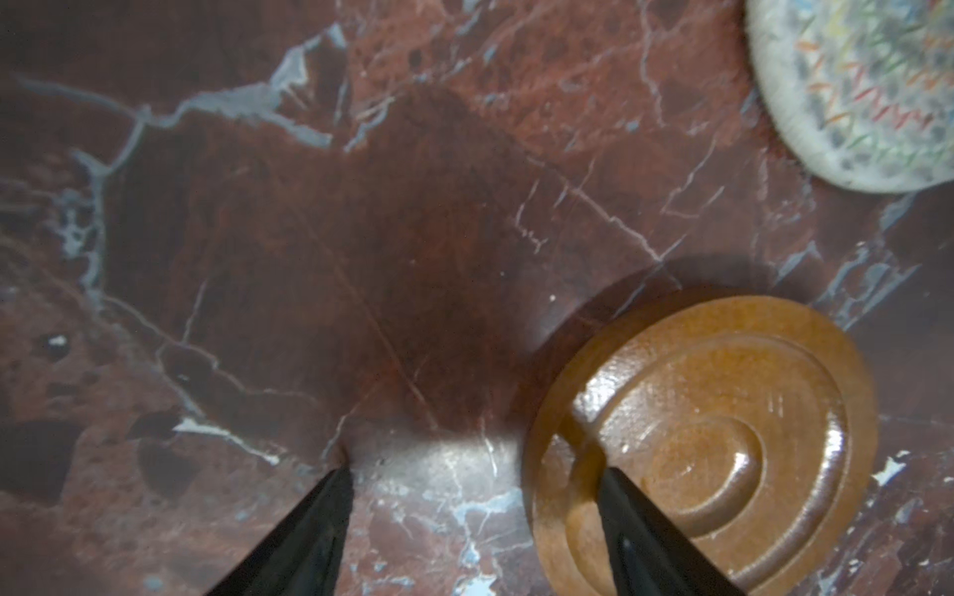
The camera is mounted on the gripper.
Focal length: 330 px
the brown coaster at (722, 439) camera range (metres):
0.103
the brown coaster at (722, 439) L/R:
right
